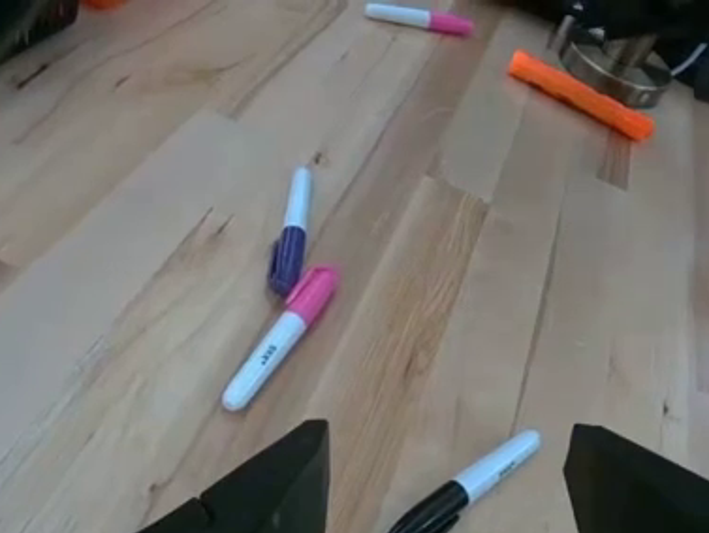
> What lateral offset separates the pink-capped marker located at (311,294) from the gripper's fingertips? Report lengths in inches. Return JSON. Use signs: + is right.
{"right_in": -1.9}
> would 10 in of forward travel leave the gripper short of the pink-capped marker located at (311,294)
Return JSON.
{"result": false}
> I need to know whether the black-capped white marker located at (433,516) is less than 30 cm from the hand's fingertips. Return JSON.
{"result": true}
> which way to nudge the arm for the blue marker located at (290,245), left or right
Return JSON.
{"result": "left"}
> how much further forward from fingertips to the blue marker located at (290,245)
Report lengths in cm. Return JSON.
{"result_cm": 19.3}
